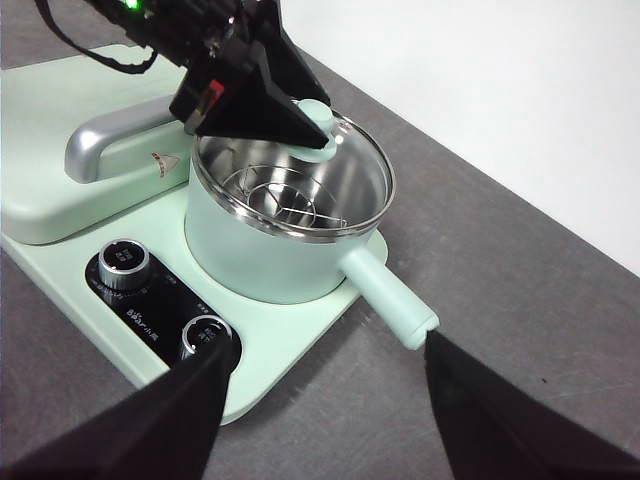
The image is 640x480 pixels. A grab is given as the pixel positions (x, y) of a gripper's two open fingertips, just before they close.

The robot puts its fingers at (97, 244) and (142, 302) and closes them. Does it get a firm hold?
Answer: Yes

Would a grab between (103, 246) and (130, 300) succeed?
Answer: Yes

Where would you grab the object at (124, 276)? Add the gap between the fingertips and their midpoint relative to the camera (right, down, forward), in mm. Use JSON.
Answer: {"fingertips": [[100, 231], [151, 312]], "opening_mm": 81, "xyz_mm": [-148, 23, 330]}

